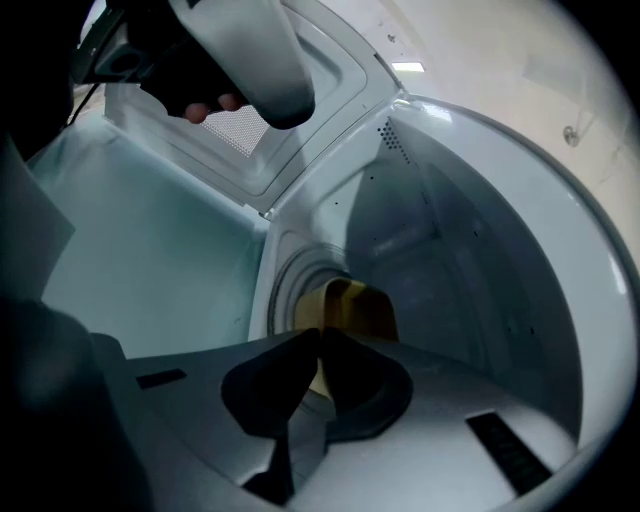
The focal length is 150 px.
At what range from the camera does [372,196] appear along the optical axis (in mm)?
220

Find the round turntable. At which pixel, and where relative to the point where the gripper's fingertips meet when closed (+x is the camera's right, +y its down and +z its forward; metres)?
(282,291), offset (-0.036, -0.011, 0.052)

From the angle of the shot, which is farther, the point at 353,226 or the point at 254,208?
the point at 353,226

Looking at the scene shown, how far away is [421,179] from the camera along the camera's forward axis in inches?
6.38

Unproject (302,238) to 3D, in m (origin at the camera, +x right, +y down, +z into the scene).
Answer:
(-0.028, -0.022, 0.221)

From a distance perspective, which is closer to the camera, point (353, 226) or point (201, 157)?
point (201, 157)

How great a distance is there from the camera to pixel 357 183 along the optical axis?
7.94 inches

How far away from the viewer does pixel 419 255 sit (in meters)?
0.284

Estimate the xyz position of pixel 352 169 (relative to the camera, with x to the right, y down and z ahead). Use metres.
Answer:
(0.037, -0.100, 0.165)

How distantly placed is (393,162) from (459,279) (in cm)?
23.1

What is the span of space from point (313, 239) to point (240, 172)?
14.3cm

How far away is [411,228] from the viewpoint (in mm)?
269

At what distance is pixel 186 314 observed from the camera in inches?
4.62

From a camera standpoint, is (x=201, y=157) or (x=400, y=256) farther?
(x=400, y=256)

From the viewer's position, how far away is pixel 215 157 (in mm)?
152

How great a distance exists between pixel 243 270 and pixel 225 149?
0.523 ft

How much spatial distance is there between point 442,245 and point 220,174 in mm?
395

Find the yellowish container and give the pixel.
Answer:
(355,308)

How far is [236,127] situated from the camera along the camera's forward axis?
13.3 centimetres
